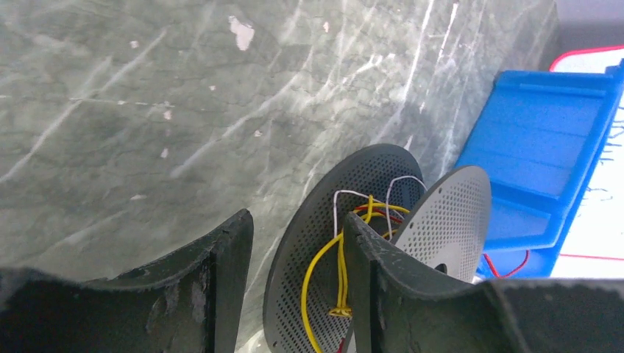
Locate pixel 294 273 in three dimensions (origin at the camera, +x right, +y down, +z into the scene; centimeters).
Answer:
(-1.1, 6.2, 20.8)

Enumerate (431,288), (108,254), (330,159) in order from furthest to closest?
(330,159), (108,254), (431,288)

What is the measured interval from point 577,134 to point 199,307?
362 millimetres

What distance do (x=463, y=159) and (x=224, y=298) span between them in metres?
0.325

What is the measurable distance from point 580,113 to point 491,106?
82 mm

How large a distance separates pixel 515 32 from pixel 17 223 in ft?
1.575

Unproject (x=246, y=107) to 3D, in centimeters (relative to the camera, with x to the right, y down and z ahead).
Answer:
(-3.1, -3.4, 15.2)

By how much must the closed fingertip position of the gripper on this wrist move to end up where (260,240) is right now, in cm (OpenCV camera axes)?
(-2.3, 1.9, 3.5)

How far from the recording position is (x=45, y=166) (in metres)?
0.105

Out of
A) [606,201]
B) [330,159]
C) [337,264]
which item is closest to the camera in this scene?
[330,159]

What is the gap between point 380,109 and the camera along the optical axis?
230mm

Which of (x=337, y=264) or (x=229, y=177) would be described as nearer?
(x=229, y=177)

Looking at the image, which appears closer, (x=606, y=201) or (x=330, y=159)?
(x=330, y=159)

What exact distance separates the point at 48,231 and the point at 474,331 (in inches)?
5.29

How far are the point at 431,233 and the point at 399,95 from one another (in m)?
0.111

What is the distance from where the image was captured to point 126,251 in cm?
13.2

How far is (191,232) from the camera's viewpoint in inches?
5.94

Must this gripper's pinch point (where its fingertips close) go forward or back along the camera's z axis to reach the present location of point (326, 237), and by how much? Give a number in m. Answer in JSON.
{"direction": "forward", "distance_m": 0.071}

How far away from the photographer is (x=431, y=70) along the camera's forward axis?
265 mm

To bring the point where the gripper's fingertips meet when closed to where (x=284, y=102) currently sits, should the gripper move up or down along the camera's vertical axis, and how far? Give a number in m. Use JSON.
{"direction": "up", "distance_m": 0.057}

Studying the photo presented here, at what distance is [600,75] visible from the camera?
1.008 feet

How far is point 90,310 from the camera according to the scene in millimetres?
44

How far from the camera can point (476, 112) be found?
36.3 centimetres

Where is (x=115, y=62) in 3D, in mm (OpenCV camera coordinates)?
(-69, -41, 110)

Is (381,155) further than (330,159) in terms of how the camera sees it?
Yes

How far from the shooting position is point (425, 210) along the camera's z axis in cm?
16.9

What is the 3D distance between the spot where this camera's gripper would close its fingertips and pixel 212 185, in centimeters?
4.4
